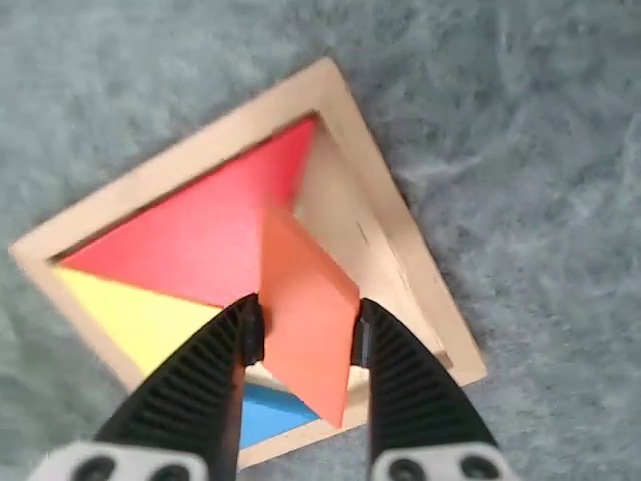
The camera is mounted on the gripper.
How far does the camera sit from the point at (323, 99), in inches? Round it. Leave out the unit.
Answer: 5
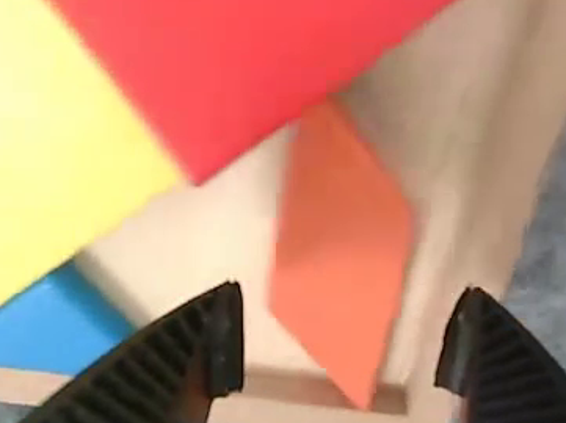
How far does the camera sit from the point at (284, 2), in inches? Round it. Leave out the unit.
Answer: 4
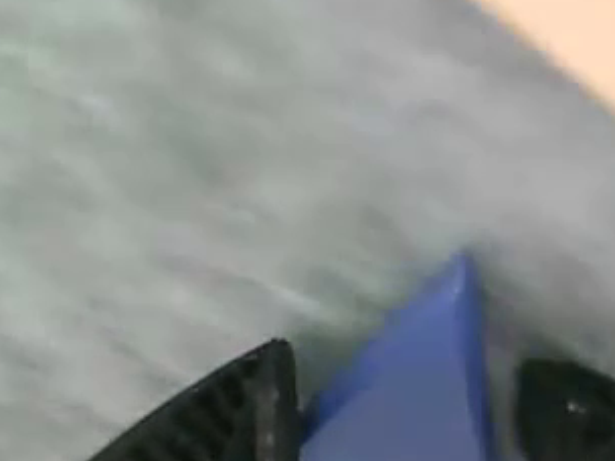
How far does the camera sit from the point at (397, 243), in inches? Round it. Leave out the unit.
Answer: 4
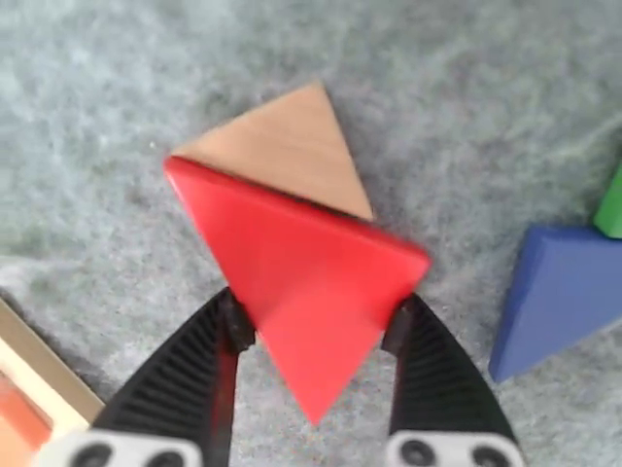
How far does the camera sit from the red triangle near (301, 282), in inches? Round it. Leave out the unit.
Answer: 4
